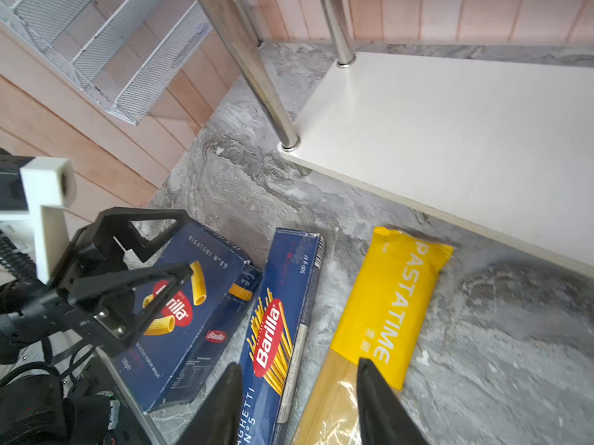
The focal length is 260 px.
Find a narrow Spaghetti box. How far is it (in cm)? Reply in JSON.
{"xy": [281, 311], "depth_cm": 31.3}
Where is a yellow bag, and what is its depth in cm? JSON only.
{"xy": [379, 327], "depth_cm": 27.7}
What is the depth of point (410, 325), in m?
0.270
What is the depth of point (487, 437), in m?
0.235
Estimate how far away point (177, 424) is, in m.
0.349
